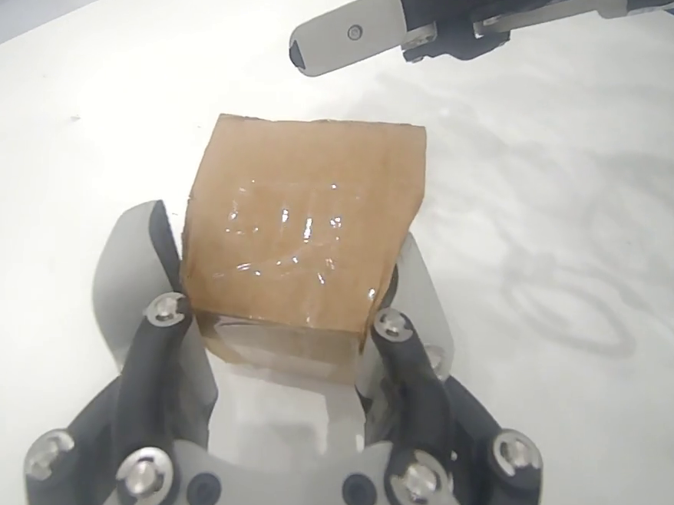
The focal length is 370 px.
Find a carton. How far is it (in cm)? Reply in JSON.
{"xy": [308, 202], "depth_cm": 11.9}
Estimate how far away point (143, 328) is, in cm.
8.6
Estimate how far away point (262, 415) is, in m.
0.165
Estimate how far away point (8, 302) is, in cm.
20.6
